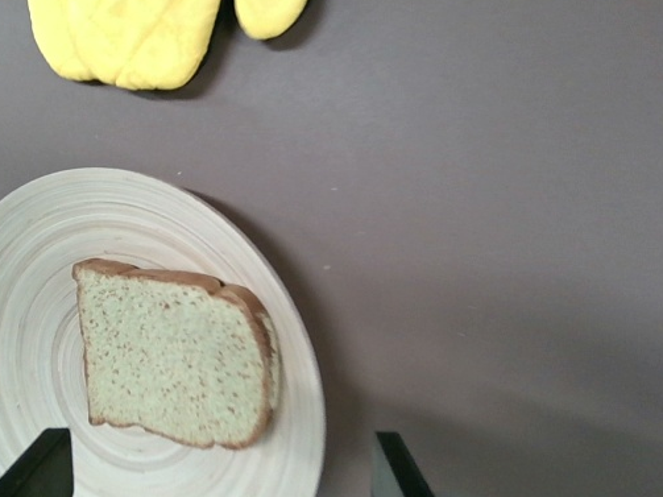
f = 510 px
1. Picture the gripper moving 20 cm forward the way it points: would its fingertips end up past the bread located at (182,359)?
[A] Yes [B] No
A
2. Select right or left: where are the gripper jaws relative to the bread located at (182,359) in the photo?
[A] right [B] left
A
